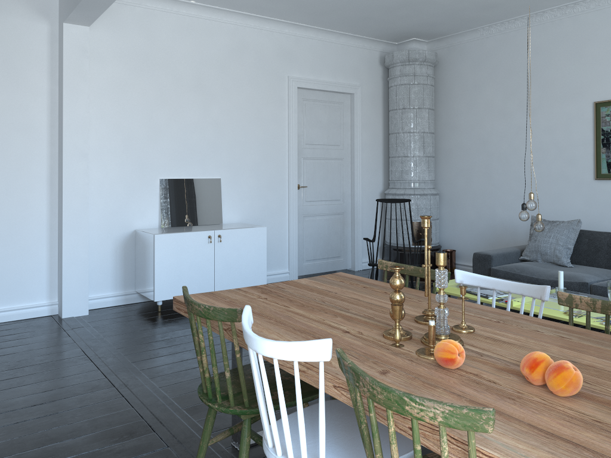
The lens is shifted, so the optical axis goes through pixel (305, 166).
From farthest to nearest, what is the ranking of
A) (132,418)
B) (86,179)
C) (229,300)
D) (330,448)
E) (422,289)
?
(422,289), (86,179), (132,418), (229,300), (330,448)

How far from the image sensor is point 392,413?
3.84ft

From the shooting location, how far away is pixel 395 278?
72.0 inches

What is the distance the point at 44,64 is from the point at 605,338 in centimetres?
480

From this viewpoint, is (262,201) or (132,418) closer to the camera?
(132,418)

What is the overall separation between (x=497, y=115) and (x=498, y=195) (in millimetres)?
978

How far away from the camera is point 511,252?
5382 mm

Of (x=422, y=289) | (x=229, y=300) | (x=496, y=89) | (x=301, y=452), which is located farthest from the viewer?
(x=496, y=89)

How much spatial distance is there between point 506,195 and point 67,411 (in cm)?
518

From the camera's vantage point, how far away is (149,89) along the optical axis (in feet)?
17.6

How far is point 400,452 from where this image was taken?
62.6 inches

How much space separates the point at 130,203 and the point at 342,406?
12.7ft

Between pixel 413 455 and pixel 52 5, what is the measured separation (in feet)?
15.8

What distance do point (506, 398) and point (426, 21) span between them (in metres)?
5.52

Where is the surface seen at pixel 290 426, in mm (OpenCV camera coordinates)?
(-51, 869, 1753)

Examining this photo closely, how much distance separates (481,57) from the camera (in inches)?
261

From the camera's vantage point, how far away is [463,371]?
1.51m

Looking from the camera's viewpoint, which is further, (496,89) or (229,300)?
(496,89)

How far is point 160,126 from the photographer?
544 cm

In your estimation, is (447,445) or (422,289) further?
(422,289)

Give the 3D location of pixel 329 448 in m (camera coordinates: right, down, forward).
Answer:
(0.07, 0.87, 1.61)

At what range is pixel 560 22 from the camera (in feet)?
19.0

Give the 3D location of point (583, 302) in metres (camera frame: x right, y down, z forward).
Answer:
(1.04, 0.51, 1.97)
